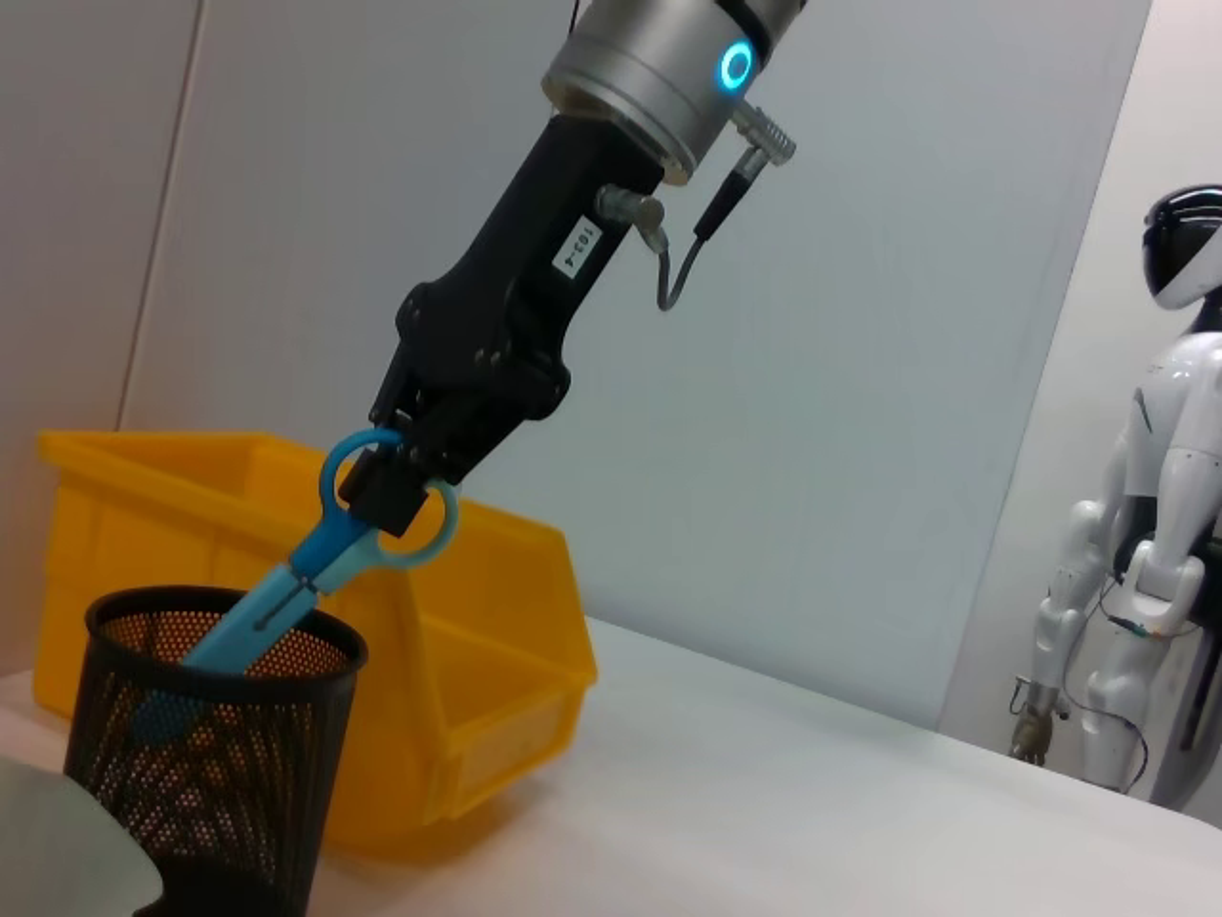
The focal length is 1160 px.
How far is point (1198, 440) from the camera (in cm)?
181.7
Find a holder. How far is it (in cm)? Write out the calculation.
Location: (210, 765)
Opposite edges: (70, 735), (336, 775)
Size in the image = √((336 − 70)² + (775 − 735)²) = 269 px
Actual size ≈ 7.7 cm
Depth = focal length × actual size ÷ size in the image = 1160 × 7.7 ÷ 269 = 33.2 cm
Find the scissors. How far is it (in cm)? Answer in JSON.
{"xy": [306, 574], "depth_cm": 37.5}
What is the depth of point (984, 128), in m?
0.801
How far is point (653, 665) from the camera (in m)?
0.803
